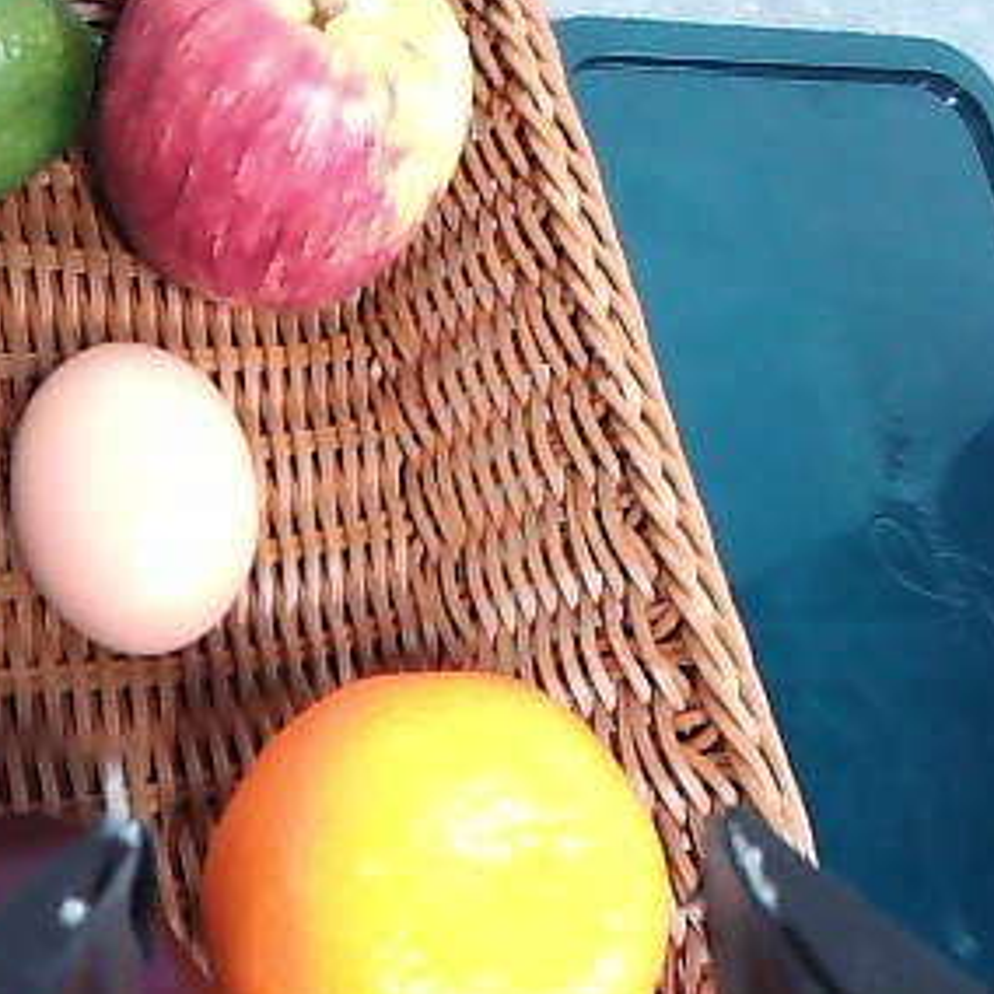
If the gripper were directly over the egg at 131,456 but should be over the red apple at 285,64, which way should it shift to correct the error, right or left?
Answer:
right
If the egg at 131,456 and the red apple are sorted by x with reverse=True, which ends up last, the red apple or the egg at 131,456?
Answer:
the egg
